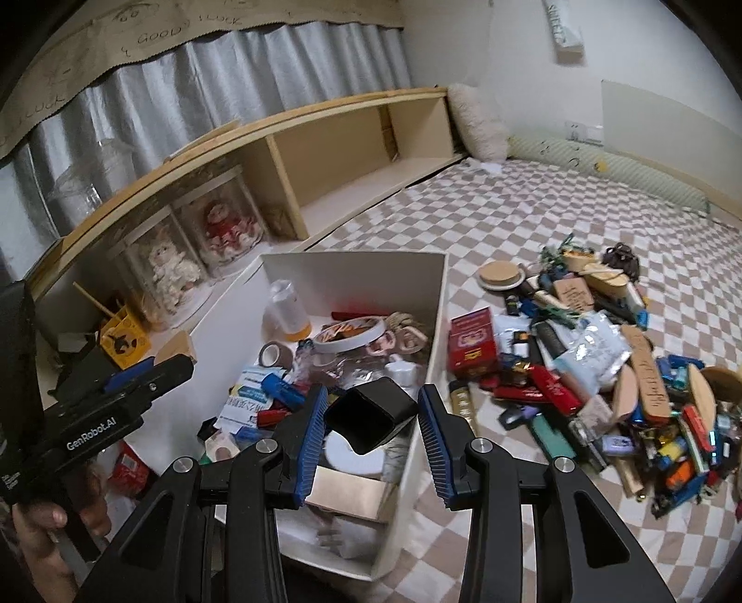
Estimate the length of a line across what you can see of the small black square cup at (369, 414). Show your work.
Real size ≈ 3.3 cm
Edges: (345, 439), (399, 385)
Size in the image = sqrt((399 - 345)^2 + (439 - 385)^2) = 76 px
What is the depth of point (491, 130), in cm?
78.8
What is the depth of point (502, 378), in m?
0.302
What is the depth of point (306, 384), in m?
0.310
